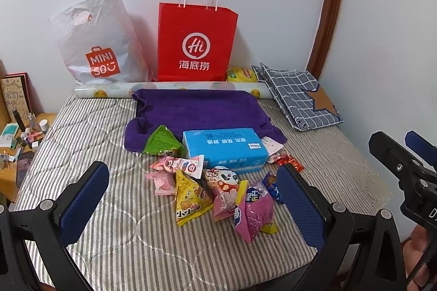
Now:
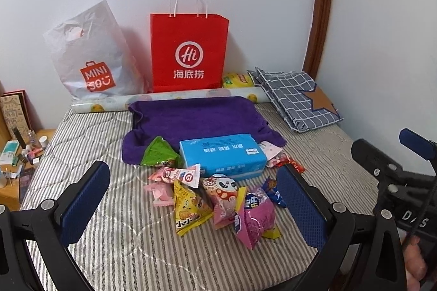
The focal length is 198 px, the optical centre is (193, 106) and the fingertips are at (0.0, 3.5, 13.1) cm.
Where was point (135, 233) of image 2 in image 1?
[135, 221]
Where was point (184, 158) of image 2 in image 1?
[187, 148]
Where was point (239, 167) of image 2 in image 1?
[241, 161]
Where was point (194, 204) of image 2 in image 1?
[196, 194]
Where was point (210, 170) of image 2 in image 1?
[213, 162]
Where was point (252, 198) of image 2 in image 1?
[252, 191]
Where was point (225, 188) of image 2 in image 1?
[227, 180]
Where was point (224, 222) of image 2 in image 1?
[223, 214]
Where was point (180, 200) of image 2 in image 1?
[182, 190]
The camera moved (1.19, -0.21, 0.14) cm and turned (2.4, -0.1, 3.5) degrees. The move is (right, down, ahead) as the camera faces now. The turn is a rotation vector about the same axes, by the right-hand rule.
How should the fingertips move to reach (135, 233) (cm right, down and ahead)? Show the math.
Match in image 1: (135, 221)
Lens distortion: too large to triangulate
Depth ≈ 26.1 cm
Right of the camera ≈ -9.3 cm
Down from the camera ≈ 20.4 cm
From the fingertips = (right, down, depth) - fingertips = (-9.3, 20.4, 26.1) - (0.0, 3.5, 13.1) = (-9.3, 16.9, 13.0) cm
Would closing now pinch that exact spot? no
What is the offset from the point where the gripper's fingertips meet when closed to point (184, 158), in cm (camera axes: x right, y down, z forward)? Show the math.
Match in image 1: (187, 148)
Lens distortion: small
Corrected for the turn = (187, 148) rotated by (-2.4, 0.1, -3.5) degrees = (190, 157)
Disparity in x = 190 - 184 = 6 px, too small to triangulate
Depth ≈ 36.4 cm
Right of the camera ≈ -1.6 cm
Down from the camera ≈ 9.8 cm
From the fingertips = (right, down, depth) - fingertips = (-1.6, 9.8, 36.4) - (0.0, 3.5, 13.1) = (-1.6, 6.3, 23.3) cm
Would closing now pinch that exact spot? no
